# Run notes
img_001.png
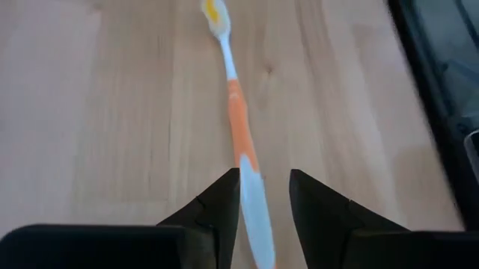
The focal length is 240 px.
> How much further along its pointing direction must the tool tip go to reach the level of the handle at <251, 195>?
17 mm
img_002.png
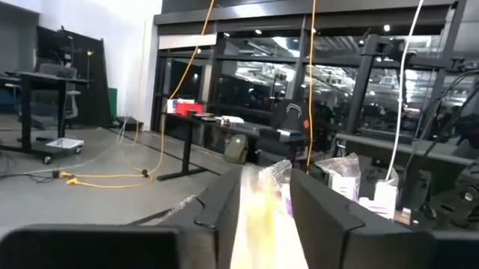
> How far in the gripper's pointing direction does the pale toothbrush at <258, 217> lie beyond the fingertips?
13 mm
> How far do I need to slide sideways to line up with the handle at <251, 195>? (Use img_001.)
5 mm left
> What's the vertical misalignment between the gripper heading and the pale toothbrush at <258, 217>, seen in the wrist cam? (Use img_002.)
32 mm down
